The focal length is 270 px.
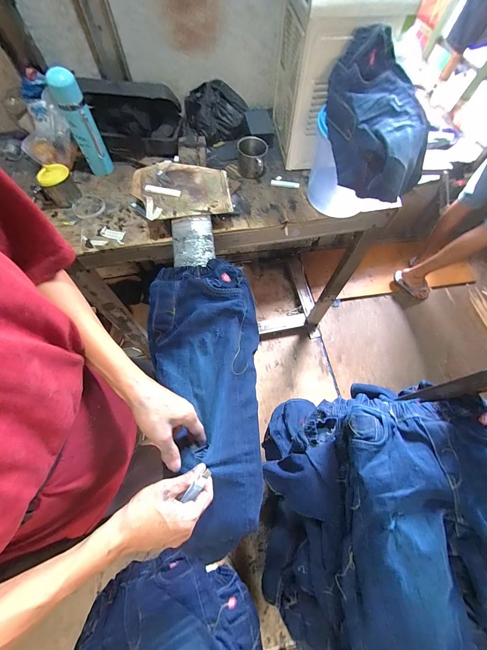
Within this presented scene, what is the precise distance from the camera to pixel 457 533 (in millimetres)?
526

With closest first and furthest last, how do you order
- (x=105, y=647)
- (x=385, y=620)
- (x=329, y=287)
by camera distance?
(x=385, y=620), (x=105, y=647), (x=329, y=287)

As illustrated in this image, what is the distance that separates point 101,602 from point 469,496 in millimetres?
928

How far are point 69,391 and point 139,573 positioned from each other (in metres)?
0.762

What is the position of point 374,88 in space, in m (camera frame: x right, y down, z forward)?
(0.272, -0.490, 0.555)

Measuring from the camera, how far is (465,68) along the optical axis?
1.606 metres

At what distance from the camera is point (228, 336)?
20.52 inches

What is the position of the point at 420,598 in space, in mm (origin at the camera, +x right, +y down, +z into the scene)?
(306, 472, 462)

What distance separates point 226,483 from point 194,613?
0.501 metres

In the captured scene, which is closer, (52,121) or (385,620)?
(385,620)

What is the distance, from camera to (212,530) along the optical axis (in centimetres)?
42.3

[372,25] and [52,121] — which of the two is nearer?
[372,25]

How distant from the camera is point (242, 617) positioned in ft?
2.233

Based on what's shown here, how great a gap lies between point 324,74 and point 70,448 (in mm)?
857

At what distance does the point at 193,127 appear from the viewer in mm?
852

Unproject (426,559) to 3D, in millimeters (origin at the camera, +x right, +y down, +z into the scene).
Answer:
(324, 414, 474)

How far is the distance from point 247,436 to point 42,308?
0.354 meters

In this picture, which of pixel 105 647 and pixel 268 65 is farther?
pixel 268 65

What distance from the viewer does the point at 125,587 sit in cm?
71.6

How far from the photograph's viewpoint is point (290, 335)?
1.515 metres

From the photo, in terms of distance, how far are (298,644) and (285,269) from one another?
5.590 ft

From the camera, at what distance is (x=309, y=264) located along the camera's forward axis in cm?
176.4

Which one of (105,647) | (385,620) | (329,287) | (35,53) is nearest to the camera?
(385,620)
